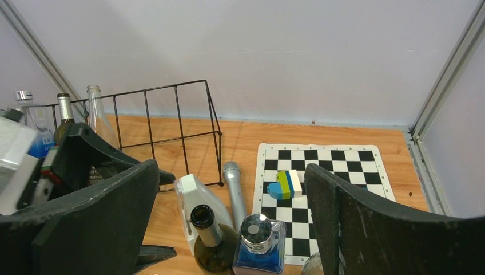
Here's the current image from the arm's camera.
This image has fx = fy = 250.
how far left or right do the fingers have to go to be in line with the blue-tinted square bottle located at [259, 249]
I'd say 2.7 centimeters to the right.
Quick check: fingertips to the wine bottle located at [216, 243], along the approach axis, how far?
Roughly 1.8 centimeters ahead of the tips.
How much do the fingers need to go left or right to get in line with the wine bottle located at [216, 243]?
Looks like 2.6 centimeters to the left.
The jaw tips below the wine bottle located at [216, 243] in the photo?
No.
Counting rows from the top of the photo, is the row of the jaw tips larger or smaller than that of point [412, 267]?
The row number is smaller for the jaw tips.
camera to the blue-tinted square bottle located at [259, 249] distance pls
Looks like 25.4 centimeters.
